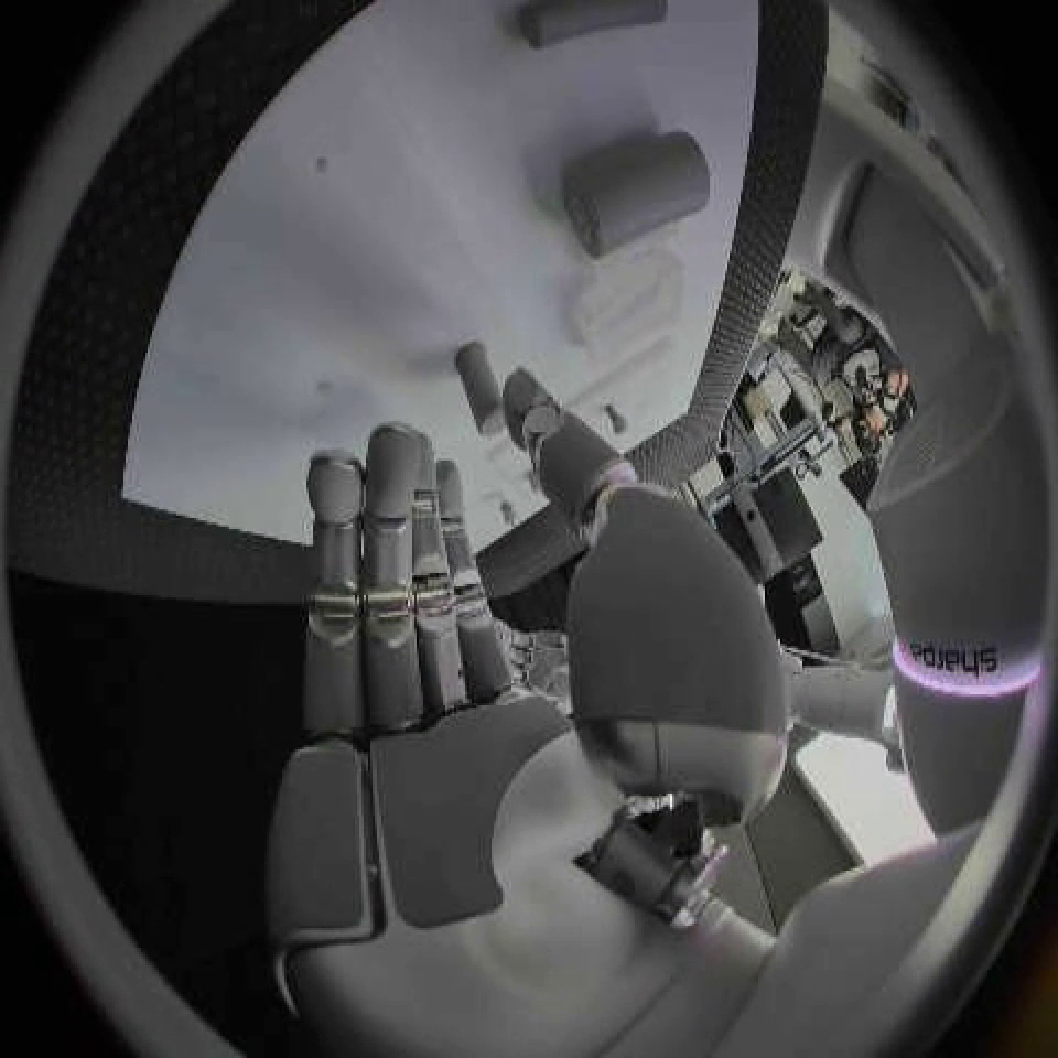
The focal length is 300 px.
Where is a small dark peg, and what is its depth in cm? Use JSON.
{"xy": [477, 382], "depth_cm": 12.9}
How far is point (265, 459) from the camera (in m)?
0.125
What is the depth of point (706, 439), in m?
0.495
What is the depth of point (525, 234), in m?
0.108
